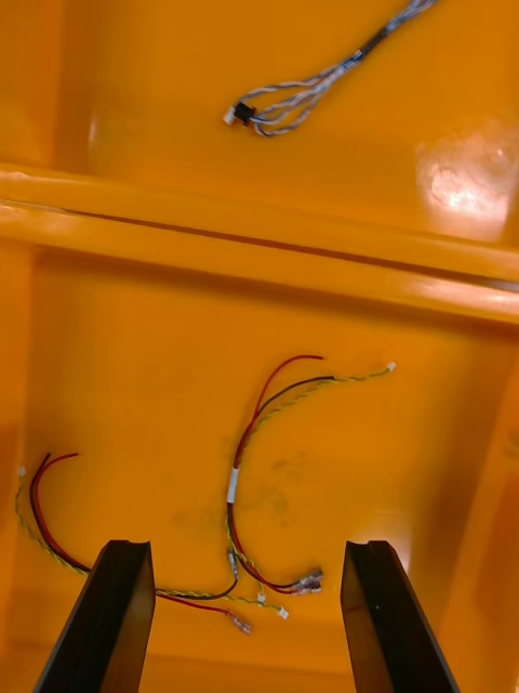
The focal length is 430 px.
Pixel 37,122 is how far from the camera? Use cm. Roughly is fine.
22cm

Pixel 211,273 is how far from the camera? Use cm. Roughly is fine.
20cm

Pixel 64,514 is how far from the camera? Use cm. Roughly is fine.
27cm

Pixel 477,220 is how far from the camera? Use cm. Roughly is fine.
25cm

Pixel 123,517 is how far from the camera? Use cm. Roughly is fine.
28cm

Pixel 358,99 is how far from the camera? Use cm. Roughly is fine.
24cm

